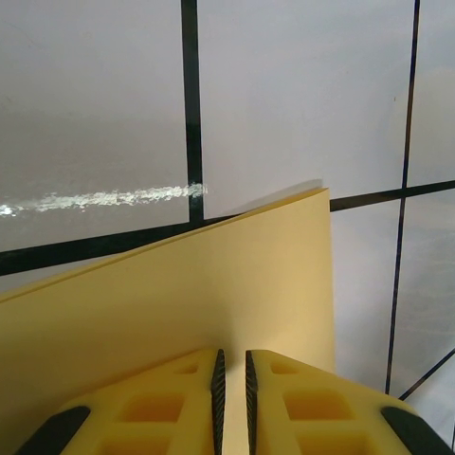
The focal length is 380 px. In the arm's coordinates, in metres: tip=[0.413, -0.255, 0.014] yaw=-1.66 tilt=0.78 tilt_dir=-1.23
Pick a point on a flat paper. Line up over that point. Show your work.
Flat paper: at (165, 303)
Spot straight below the gripper: (225, 360)
Offset right in the image ~ -0.018 m
Offset up in the image ~ 0.019 m
Image right, in the arm's axes = (cos(yaw), sin(yaw)) = (cos(-1.66), sin(-1.66)) = (-0.089, -0.996)
Image up, in the arm's axes = (-sin(yaw), cos(yaw)) = (0.996, -0.089)
Move = offset right * image right + offset up * image up = -0.018 * (-0.089, -0.996) + 0.019 * (0.996, -0.089) = (0.021, 0.016) m
New position = tip + move = (0.413, -0.255) + (0.021, 0.016) = (0.434, -0.239) m
Length of the move = sqrt(0.021**2 + 0.016**2) = 0.026 m
Lined up before moving (within 0.02 m)? 0.026 >= 0.02, so no
